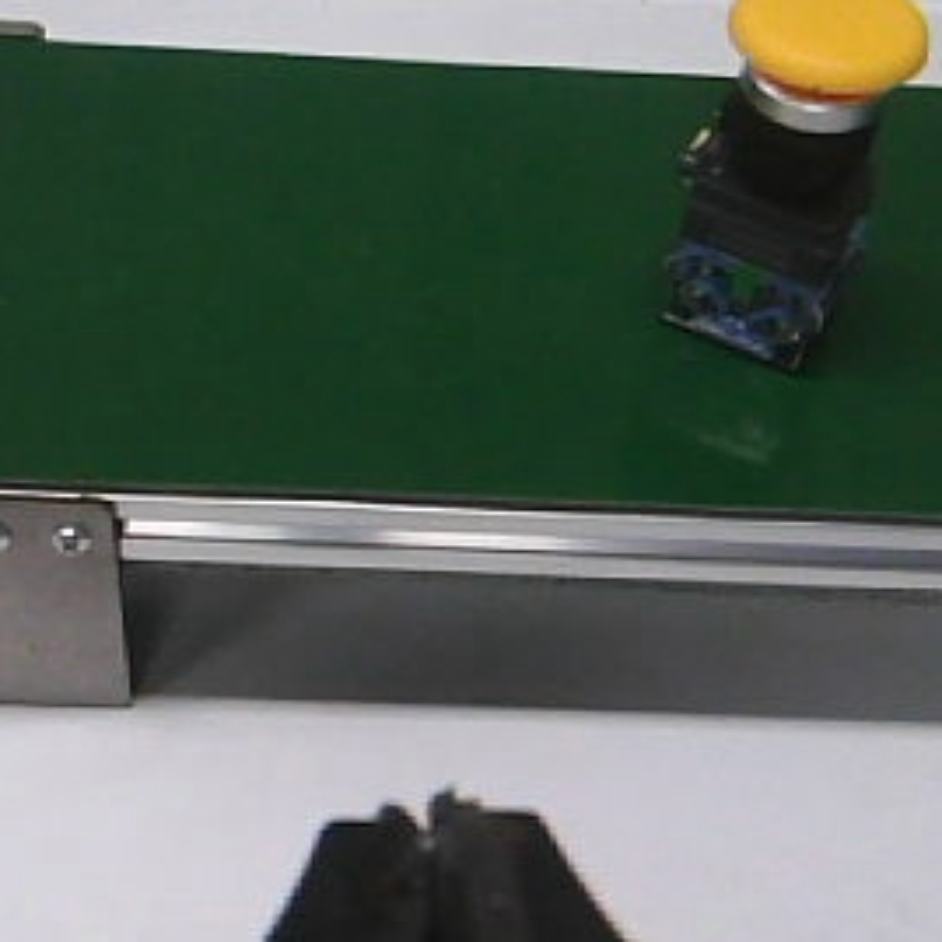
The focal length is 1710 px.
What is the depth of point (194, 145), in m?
0.412
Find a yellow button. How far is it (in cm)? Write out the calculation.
Location: (824, 33)
Edges: (733, 31), (926, 31)
Span in pixels = 926 - 733 = 193 px
Physical span ~ 3.7 cm
Distance from the camera = focal length * physical span / span in pixels = 1710 * 3.7 / 193 = 32.8 cm
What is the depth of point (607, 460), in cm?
35.3
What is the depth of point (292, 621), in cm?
40.9
